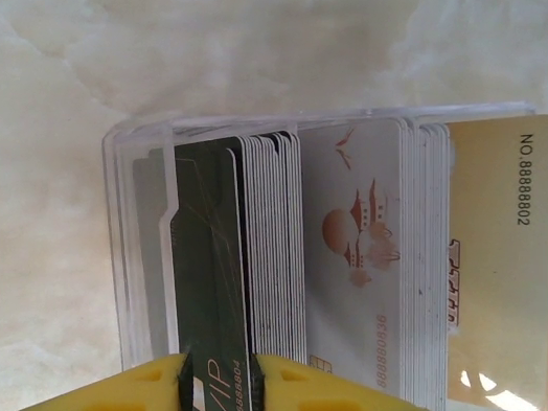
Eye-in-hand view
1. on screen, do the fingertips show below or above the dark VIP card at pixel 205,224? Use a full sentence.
In the image, the fingertips are below the dark VIP card at pixel 205,224.
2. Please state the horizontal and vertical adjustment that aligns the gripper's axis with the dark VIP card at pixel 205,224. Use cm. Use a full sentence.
It's 0.4 cm left and 2.8 cm up in the gripper's frame.
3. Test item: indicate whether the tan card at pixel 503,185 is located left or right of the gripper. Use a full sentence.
The tan card at pixel 503,185 lies to the gripper's right.
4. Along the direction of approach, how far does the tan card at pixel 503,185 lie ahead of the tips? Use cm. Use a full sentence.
Looking down the gripper's axis, the fingertips are behind the tan card at pixel 503,185 by 4.0 cm.
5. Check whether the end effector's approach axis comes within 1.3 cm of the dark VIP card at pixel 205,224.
no
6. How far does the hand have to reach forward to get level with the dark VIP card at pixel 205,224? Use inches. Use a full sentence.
Measured along the approach axis, the fingertips are short of the dark VIP card at pixel 205,224 by 0.8 in.
